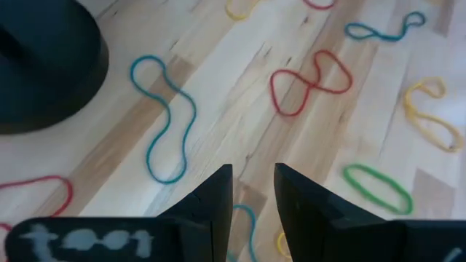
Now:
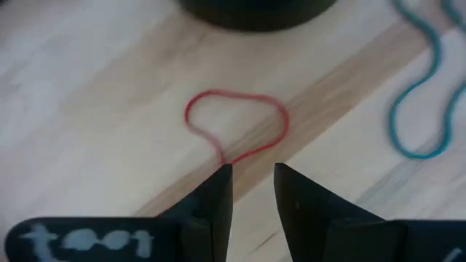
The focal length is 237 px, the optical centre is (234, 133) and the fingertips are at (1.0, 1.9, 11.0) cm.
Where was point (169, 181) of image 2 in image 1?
out of view
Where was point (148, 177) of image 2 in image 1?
out of view
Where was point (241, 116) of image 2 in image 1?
[30, 197]
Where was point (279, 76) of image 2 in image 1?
[59, 157]
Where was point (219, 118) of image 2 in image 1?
[10, 204]
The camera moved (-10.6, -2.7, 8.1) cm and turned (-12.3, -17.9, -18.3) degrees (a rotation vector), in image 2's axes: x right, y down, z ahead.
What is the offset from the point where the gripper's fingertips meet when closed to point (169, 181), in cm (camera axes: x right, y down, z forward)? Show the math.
Match in image 1: out of view, so can't triangulate
Depth by eye ≈ 15.2 cm
Right of the camera = (x - centre x) × depth / focal length = (169 - 234) × 15.2 / 237 = -4.2 cm
Down from the camera = (y - centre y) × depth / focal length = (181 - 133) × 15.2 / 237 = 3.1 cm
Offset = (right, down, depth) - fingertips = (-4.2, 3.1, 15.2) - (1.0, 1.9, 11.0) = (-5.2, 1.2, 4.2) cm
If I closed now, would that point be between the fingertips? no
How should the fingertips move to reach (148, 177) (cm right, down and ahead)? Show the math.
Match in image 1: out of view, so can't triangulate
Depth by eye ≈ 15.4 cm
Right of the camera = (x - centre x) × depth / focal length = (148 - 234) × 15.4 / 237 = -5.6 cm
Down from the camera = (y - centre y) × depth / focal length = (177 - 133) × 15.4 / 237 = 2.9 cm
Offset = (right, down, depth) - fingertips = (-5.6, 2.9, 15.4) - (1.0, 1.9, 11.0) = (-6.6, 1.0, 4.4) cm
If I closed now, would that point be between the fingertips? no
